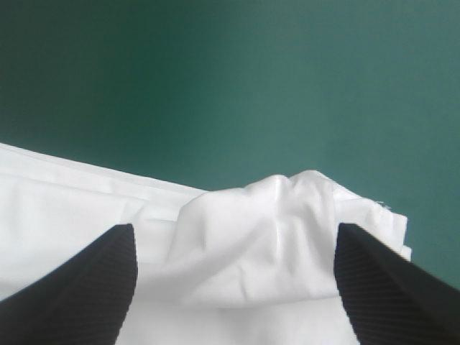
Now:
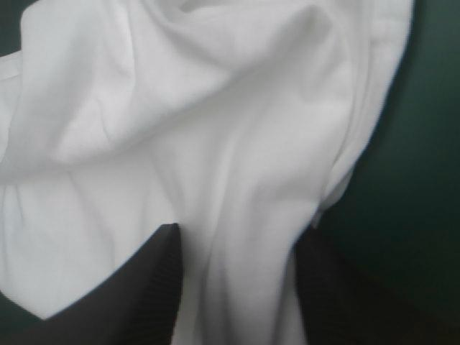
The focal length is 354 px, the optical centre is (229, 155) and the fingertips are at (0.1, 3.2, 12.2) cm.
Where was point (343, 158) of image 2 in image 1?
out of view
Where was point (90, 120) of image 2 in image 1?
[229, 280]
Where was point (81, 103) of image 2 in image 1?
[225, 266]
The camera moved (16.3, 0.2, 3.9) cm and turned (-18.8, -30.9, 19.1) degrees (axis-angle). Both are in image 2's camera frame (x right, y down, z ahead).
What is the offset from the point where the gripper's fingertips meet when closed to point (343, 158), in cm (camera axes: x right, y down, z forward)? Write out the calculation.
Match in image 1: out of view, so can't triangulate
Estimated depth ≈ 11.0 cm
Right of the camera = (x - centre x) * depth / focal length = (343 - 229) * 11.0 / 354 = 3.5 cm
Down from the camera = (y - centre y) * depth / focal length = (158 - 155) * 11.0 / 354 = 0.1 cm
Offset = (right, down, depth) - fingertips = (3.5, 0.1, 11.0) - (0.1, 3.2, 12.2) = (3.4, -3.1, -1.2) cm
Is that point where the fingertips would close? no
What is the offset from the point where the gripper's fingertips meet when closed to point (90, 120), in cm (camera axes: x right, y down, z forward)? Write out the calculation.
Match in image 1: (229, 280)
Lens distortion: small
With the camera's turn undone = (229, 280) rotated by (18.8, 30.9, -19.1) degrees = (461, 127)
Shift in x = 461 - 90 = 371 px
Pixels from centre = 461 - 229 = 232 px
Depth = (focal length * move right - pixels from centre * move ahead) / shift = (354 * 16.3 - 232 * 3.9) / 371 = (5770.2 - 904.8) / 371 = 4865.4 / 371 = 13.1 cm
Right of the camera = (x - centre x) * depth / focal length = (90 - 229) * 13.1 / 354 = -5.1 cm
Down from the camera = (y - centre y) * depth / focal length = (120 - 155) * 13.1 / 354 = -1.3 cm
Offset = (right, down, depth) - fingertips = (-5.1, -1.3, 13.1) - (0.1, 3.2, 12.2) = (-5.2, -4.5, 0.9) cm
Is that point where the fingertips would close? no
